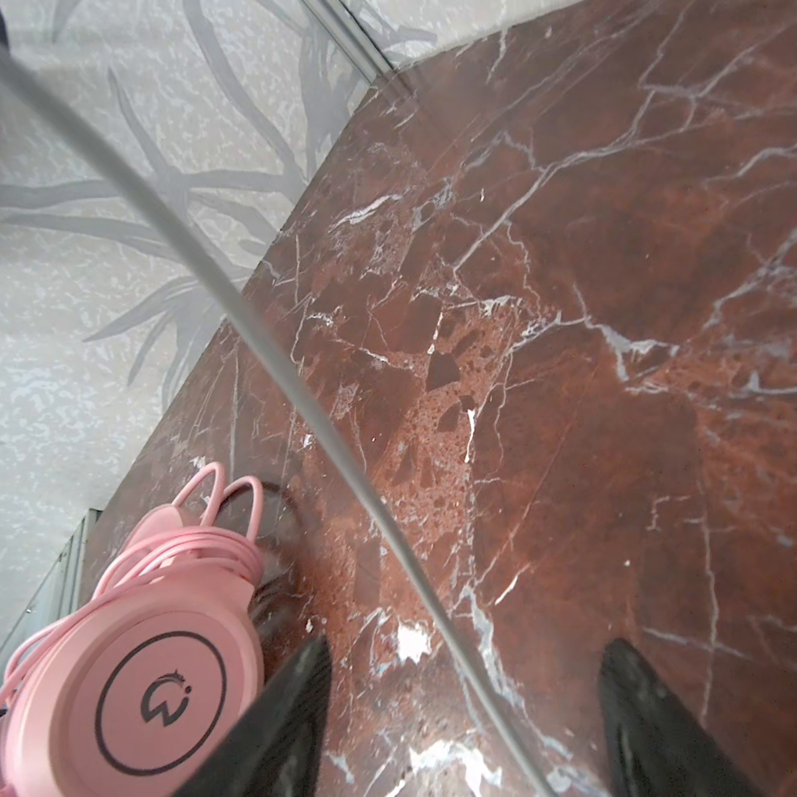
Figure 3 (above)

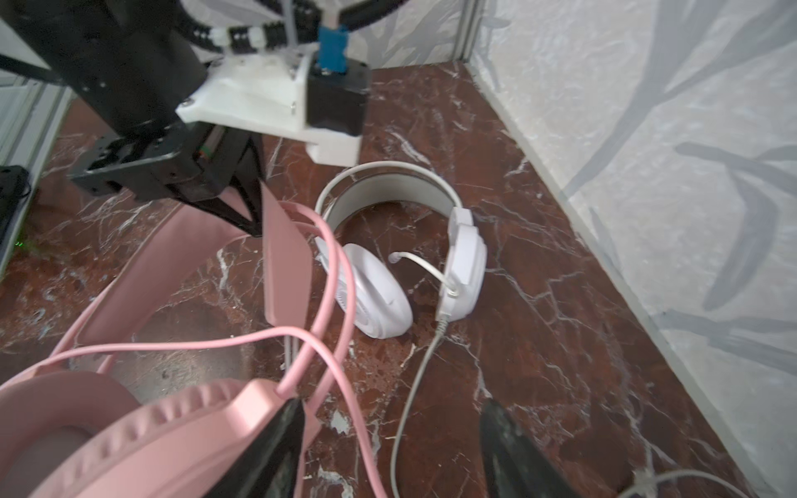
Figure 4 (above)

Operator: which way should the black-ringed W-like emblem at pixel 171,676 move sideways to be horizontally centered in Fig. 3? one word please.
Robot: right
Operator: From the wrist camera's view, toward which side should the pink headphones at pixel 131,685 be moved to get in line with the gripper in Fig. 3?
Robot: right
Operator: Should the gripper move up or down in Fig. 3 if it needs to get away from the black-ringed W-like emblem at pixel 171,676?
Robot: up
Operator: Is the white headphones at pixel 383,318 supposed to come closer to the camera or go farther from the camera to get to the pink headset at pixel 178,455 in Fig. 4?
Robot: closer
